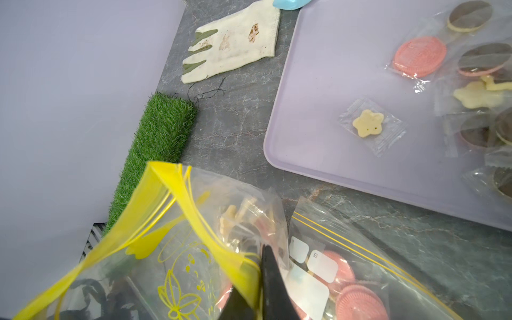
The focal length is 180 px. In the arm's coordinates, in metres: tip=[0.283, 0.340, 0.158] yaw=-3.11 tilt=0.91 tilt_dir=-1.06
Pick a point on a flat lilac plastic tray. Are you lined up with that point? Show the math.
Flat lilac plastic tray: at (319, 69)
Going straight down, the gripper lands at: (317, 237)
Gap right in the image ~ 0.022 m
Gap up in the image ~ 0.209 m
Image right, in the arm's axes = (cos(yaw), sin(yaw)) = (cos(-3.11), sin(-3.11)) = (-1.000, -0.032)
Image up, in the arm's axes = (-sin(yaw), cos(yaw)) = (0.032, -1.000)
Move = gap right * image right + gap up * image up = 0.022 * (-1.000, -0.032) + 0.209 * (0.032, -1.000) = (-0.015, -0.210) m
Target = tip + move = (0.283, 0.340) + (-0.015, -0.210) = (0.268, 0.130) m
Length of the move = sqrt((-0.015)**2 + (-0.210)**2) = 0.211 m
Lined up (within 0.02 m)? 0.211 >= 0.02, so no
